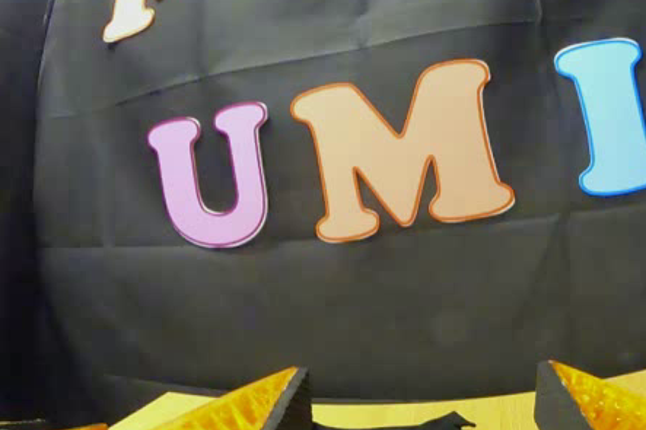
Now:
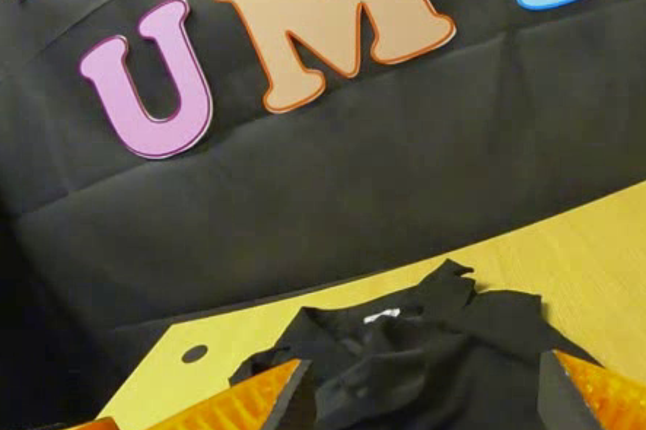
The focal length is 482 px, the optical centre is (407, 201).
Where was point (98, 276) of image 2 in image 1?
[107, 331]
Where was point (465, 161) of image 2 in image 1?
[490, 330]
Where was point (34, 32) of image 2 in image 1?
[114, 83]
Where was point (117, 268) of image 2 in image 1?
[127, 332]
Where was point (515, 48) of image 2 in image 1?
[566, 229]
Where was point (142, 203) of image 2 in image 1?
[173, 279]
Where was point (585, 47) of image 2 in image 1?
[641, 239]
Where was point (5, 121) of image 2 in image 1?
[61, 158]
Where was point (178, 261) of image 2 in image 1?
[187, 346]
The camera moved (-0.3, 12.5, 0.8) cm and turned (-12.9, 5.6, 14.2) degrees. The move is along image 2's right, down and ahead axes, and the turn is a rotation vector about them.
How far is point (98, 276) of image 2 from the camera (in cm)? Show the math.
Same point in image 1: (107, 331)
Lens distortion: too large to triangulate
Estimated depth ~ 100.3 cm
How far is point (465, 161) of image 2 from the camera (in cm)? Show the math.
Same point in image 1: (490, 330)
Lens distortion: too large to triangulate
Estimated depth ~ 89.3 cm
